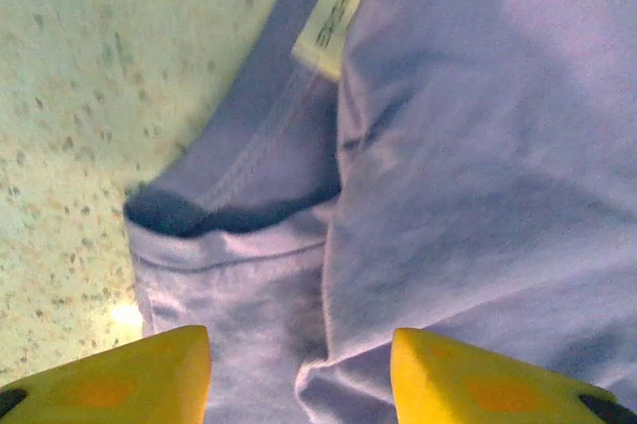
The fingertips would draw even with the cloth at x=448, y=191 after a forward move of 4.8 cm.
The off-center distance of the cloth at x=448, y=191 from the gripper centerline is 4.5 cm right.
